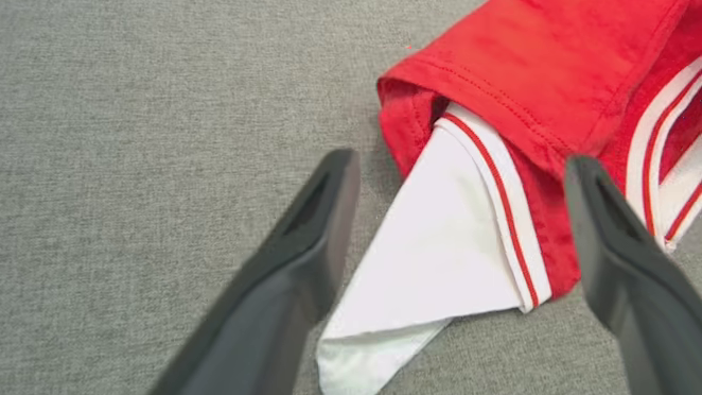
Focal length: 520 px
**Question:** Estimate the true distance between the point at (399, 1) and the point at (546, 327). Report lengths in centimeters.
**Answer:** 22.4 cm

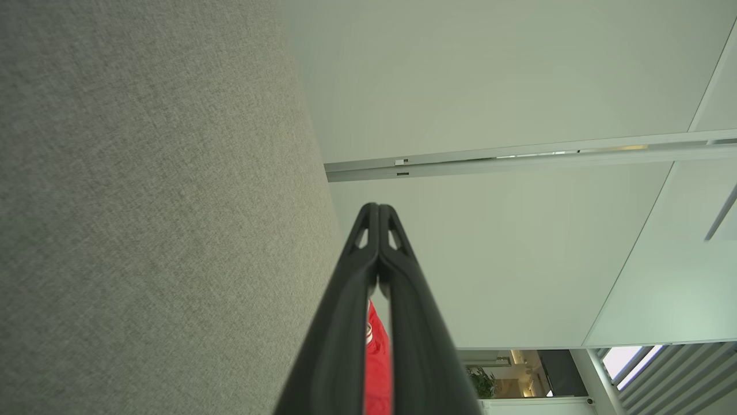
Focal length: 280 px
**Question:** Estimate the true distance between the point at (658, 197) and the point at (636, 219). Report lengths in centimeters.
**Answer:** 7.8 cm

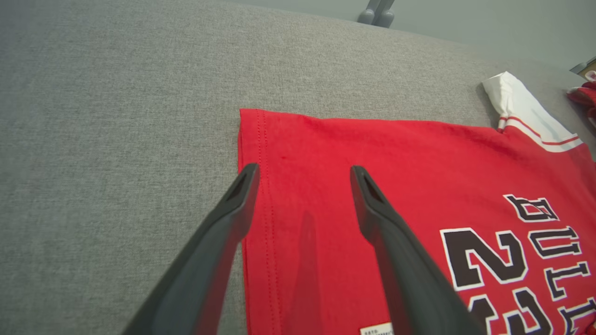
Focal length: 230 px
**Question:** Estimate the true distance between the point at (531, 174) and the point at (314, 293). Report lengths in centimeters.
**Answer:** 23.8 cm

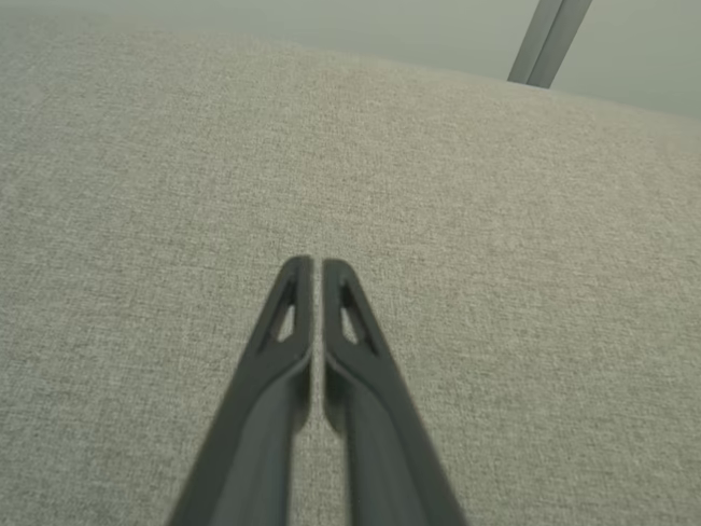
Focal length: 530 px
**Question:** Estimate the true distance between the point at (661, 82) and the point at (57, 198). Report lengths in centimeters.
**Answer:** 77.9 cm

